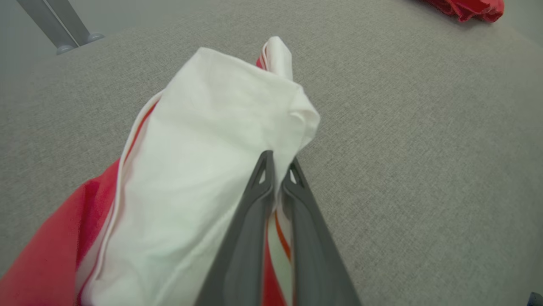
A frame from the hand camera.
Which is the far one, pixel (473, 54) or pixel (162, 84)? Looks like pixel (473, 54).
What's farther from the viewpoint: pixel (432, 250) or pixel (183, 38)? I'd go with pixel (183, 38).
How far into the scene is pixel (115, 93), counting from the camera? Looks like 18.1 cm.
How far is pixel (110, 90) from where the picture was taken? It's 18.3 cm away.
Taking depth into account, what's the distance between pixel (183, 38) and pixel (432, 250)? My estimate is 29.8 cm.
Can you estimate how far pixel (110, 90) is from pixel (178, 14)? Somewhere around 14.6 cm.
